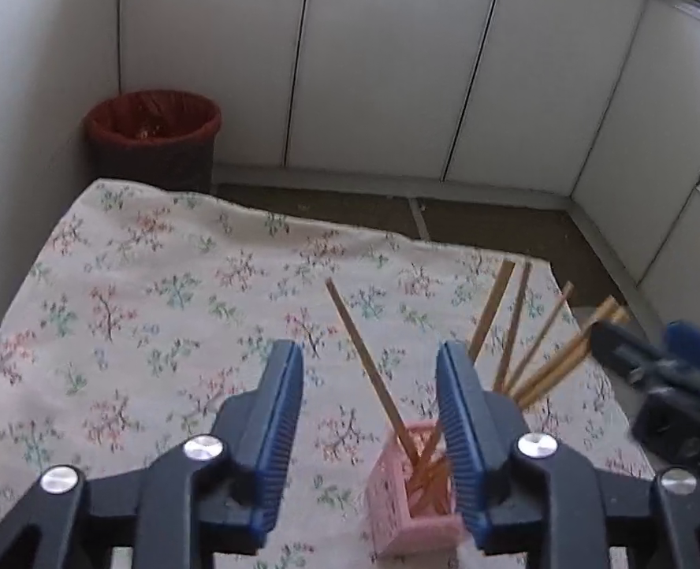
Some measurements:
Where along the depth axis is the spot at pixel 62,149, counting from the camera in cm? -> 69.2cm
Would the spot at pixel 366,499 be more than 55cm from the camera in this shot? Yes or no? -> no
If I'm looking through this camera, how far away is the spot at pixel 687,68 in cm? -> 78.1cm
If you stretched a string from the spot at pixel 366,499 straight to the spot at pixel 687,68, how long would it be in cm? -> 103.6cm
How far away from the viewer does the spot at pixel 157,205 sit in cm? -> 53.1cm
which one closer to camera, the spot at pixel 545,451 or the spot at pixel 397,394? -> the spot at pixel 545,451
